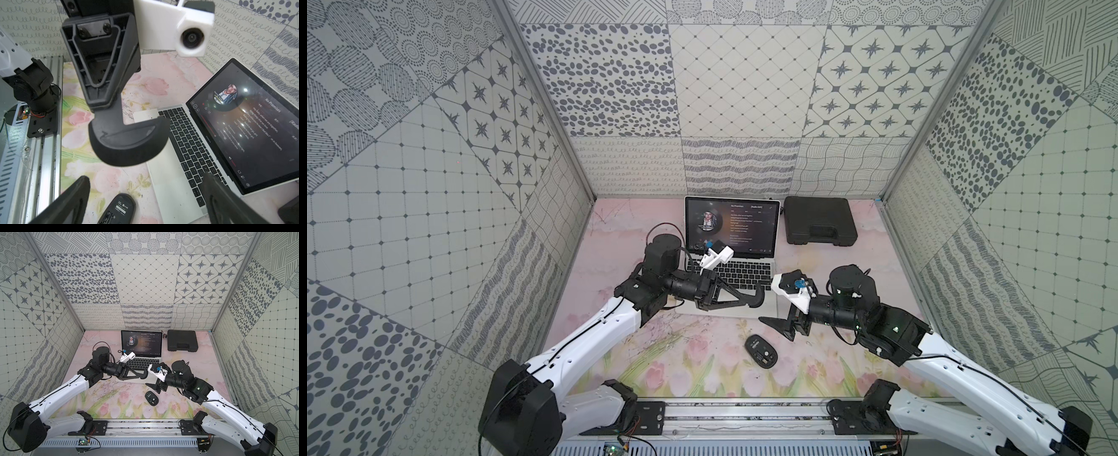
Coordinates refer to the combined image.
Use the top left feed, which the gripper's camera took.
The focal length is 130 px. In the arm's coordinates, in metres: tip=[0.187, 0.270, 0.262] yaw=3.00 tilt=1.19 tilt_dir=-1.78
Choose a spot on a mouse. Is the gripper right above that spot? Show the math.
Mouse: at (116, 209)
Going straight down, the gripper lands at: (145, 180)
Offset right in the picture ≈ -0.025 m
Offset up in the picture ≈ 0.003 m
Picture right, in the arm's axes = (cos(yaw), sin(yaw)) = (cos(3.00), sin(3.00)) = (-0.990, 0.141)
Picture up, in the arm's axes = (-sin(yaw), cos(yaw)) = (-0.141, -0.990)
Move = offset right * picture right + offset up * picture up = -0.025 * (-0.990, 0.141) + 0.003 * (-0.141, -0.990) = (0.024, -0.006) m
Goal = tip + move = (0.187, 0.270) + (0.024, -0.006) = (0.211, 0.264) m
Distance to move = sqrt(0.024^2 + (-0.006)^2) = 0.025 m
Lined up (within 0.02 m)? 0.025 >= 0.02, so no
